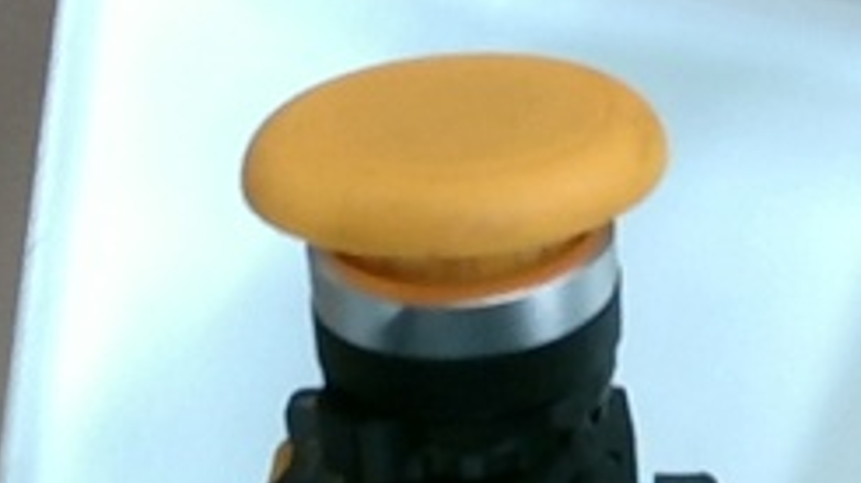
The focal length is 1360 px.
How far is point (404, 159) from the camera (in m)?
0.120
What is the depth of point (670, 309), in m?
0.264
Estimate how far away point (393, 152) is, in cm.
12.1
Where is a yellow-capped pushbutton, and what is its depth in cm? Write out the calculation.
Location: (449, 176)
Edges: (248, 197), (665, 151)
Span in pixels = √((665 − 248)² + (197 − 151)²) = 420 px
Physical span ≈ 3.8 cm
Distance from the camera = focal length × physical span / span in pixels = 1360 × 3.8 / 420 = 12.3 cm
